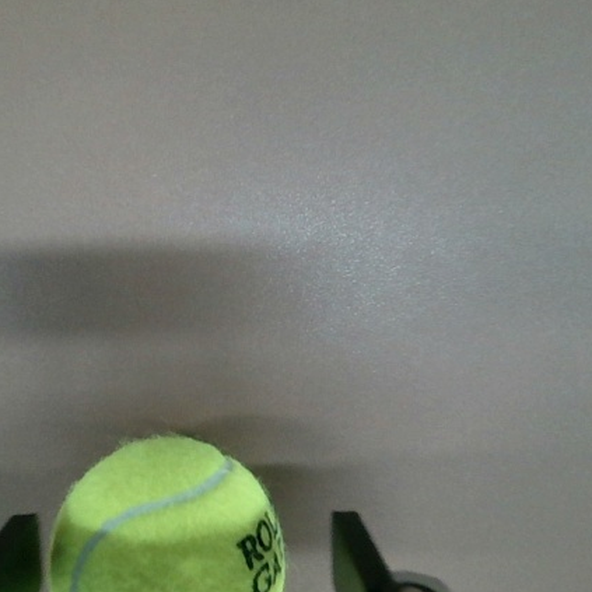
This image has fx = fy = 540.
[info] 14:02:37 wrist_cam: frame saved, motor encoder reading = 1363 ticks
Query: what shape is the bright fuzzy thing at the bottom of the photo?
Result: round, like a sphere
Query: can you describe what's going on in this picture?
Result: a yellow-green tennis ball sits at the bottom of the view, with dark gripper fingers on either side of it. behind it is a plain grey surface with a soft shiny patch and some blurry shadows.
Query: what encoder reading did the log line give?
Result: the encoder reading was 1363 ticks.
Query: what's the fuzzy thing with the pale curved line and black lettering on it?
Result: it's a tennis ball.
